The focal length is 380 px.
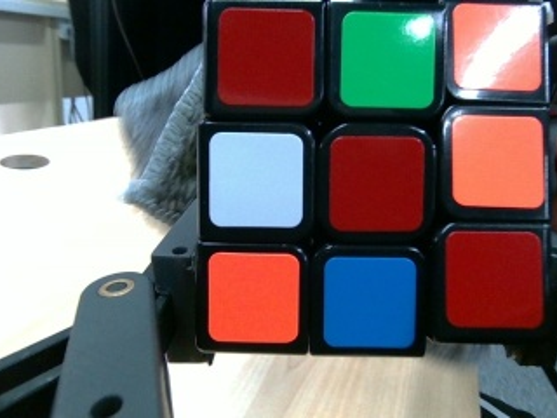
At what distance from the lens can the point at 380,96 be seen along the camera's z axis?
67 millimetres

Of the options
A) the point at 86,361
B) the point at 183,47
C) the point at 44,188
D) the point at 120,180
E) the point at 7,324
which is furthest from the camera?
the point at 183,47

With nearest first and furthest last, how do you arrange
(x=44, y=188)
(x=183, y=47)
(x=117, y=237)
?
(x=117, y=237)
(x=44, y=188)
(x=183, y=47)

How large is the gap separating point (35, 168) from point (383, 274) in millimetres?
482

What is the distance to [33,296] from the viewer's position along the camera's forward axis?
0.908 feet

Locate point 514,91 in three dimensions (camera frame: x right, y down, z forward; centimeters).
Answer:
(4.3, -2.1, 6.5)

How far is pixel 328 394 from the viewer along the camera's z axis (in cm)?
24.3

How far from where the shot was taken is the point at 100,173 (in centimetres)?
46.5

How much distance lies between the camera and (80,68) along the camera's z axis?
145.0cm

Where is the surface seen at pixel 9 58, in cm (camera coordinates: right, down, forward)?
(-98.3, -55.3, 146.0)

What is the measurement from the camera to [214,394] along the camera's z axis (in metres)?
0.231

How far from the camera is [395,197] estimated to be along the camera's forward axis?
0.225ft

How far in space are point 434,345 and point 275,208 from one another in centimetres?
28.4

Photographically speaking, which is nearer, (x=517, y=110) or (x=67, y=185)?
(x=517, y=110)

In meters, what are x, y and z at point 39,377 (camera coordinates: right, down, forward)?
(-0.042, 0.029, 0.069)

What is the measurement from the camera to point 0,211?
1.186 feet

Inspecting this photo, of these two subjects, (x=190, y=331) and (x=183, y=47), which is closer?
(x=190, y=331)

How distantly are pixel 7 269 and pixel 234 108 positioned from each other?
0.305m

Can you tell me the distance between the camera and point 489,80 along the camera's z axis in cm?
6.5

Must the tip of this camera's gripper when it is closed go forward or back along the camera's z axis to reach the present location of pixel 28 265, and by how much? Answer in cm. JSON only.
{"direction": "forward", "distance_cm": 19.4}

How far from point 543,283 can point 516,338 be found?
1.2 centimetres

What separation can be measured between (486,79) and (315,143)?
0.108ft

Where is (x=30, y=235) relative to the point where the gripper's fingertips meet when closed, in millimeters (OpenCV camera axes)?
(-228, 21, 226)

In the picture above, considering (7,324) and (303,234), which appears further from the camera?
(7,324)

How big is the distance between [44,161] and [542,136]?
51.7cm

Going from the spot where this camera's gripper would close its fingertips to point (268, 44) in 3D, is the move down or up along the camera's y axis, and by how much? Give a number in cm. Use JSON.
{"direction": "up", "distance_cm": 3.1}

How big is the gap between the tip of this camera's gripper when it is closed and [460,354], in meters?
0.252
